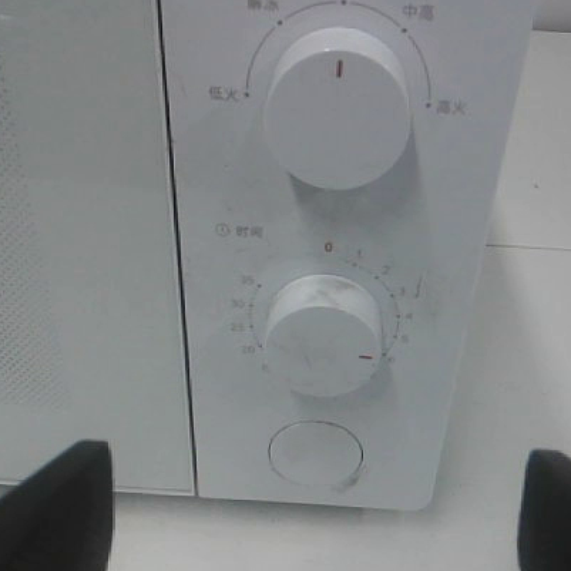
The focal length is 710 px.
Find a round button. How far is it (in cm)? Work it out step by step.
Position in the image: (339, 101)
Edges: (337, 29), (337, 188)
Span in pixels = 188 − 29 = 159 px
Real span ≈ 3.8 cm
Distance = focal length × real span / span in pixels = 710 × 3.8 / 159 = 17.0 cm
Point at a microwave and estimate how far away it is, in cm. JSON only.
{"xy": [177, 225], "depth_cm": 21.4}
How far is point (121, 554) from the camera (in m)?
0.275
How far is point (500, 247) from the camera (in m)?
0.486
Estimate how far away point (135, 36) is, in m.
0.183
